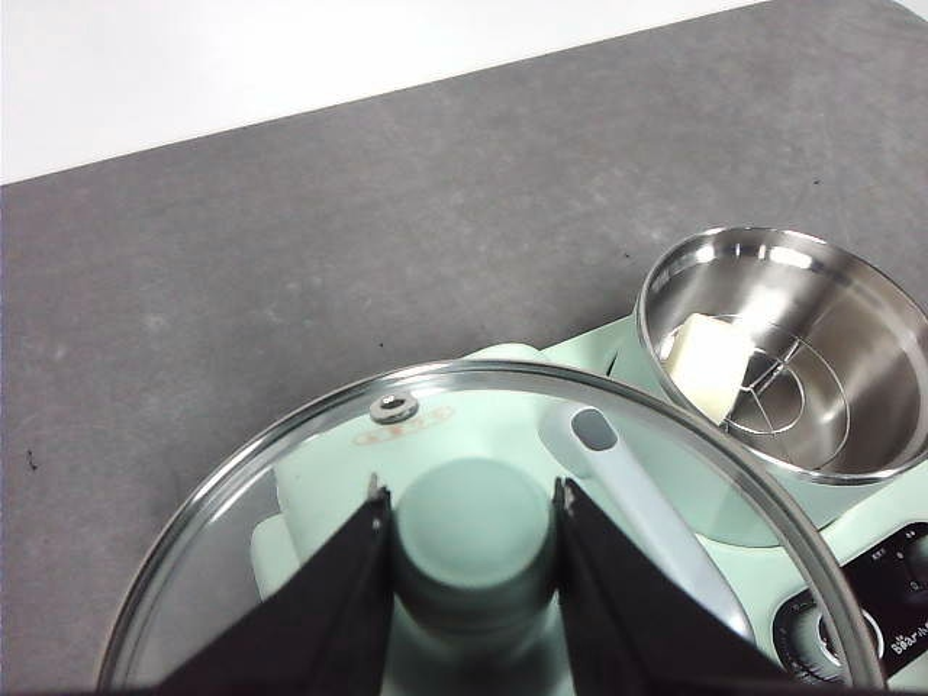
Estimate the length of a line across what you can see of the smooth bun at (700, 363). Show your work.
Physical span ≈ 4.0 cm
Opposite edges: (668, 353), (742, 377)
Apparent span = √((742 − 668)² + (377 − 353)²) = 78 px
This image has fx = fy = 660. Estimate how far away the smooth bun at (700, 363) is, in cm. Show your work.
Distance from the camera = focal length × physical span ÷ apparent span = 660 × 4.0 ÷ 78 = 33.8 cm
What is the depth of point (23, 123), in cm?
52.2
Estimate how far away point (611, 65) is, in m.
0.721
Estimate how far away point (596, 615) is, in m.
0.089
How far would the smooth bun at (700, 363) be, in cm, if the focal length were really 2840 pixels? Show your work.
Distance from the camera = focal length × physical span ÷ apparent span = 2840 × 4.0 ÷ 78 = 145.6 cm
